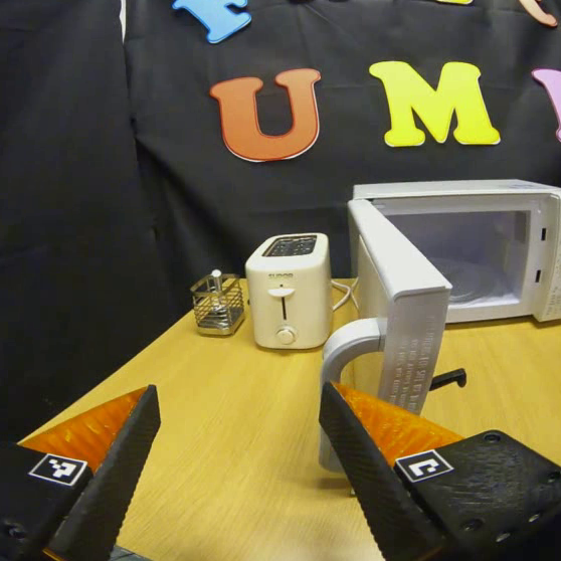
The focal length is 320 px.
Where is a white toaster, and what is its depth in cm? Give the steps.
Location: (287, 265)
Opposite edges: (249, 294), (330, 289)
Size in the image = √((330 - 249)² + (294 - 289)²) = 81 px
Real size ≈ 12.0 cm
Depth = focal length · real size / size in the image = 320 · 12.0 / 81 = 47.4 cm
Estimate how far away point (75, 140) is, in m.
0.715
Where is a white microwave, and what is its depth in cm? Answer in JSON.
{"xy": [497, 230], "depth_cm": 45.5}
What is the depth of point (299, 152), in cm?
79.5
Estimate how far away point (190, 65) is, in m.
0.801
